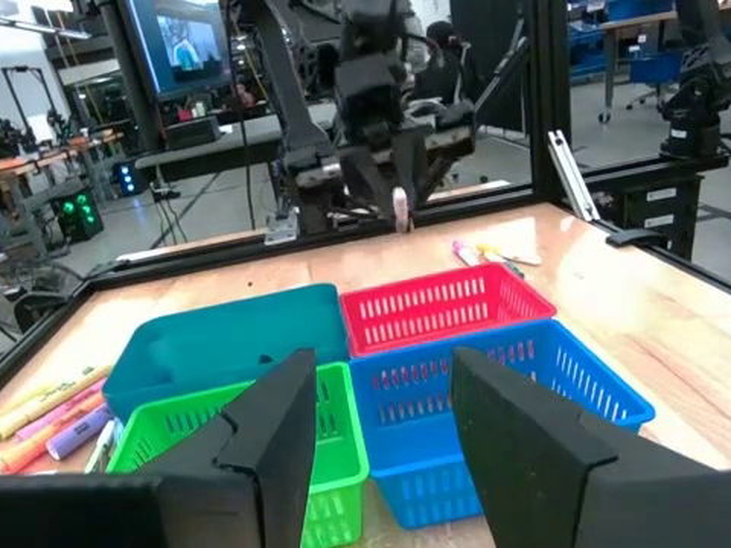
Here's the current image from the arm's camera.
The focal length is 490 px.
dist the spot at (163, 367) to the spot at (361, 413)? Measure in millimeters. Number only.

208

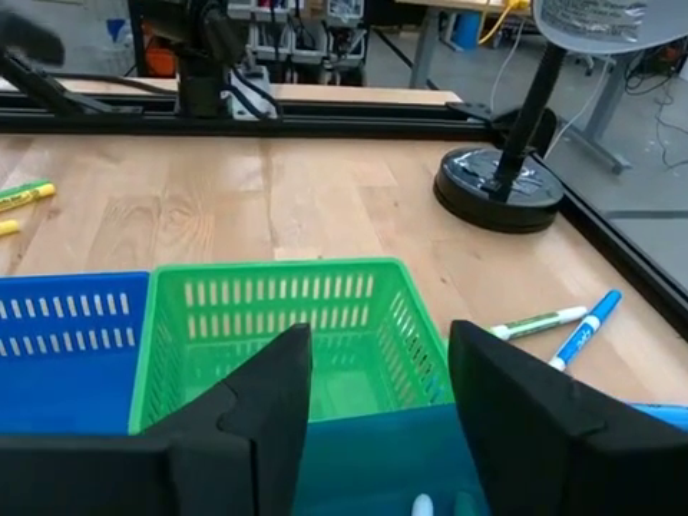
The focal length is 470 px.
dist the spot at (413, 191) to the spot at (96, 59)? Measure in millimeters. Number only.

2943

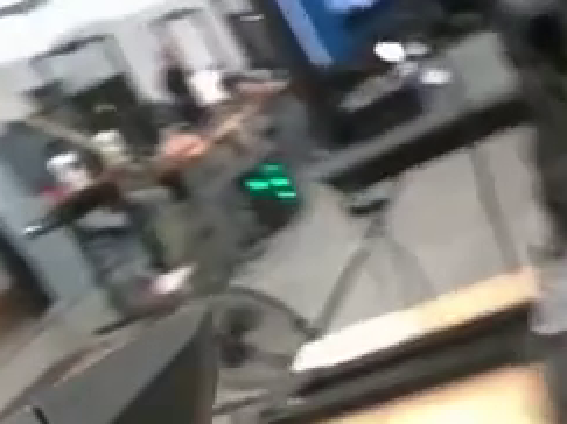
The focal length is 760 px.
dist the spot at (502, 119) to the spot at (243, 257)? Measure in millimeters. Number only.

3671

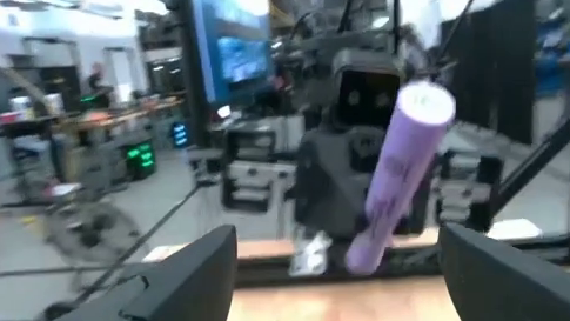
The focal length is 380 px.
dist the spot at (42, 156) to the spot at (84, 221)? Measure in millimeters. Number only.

1931

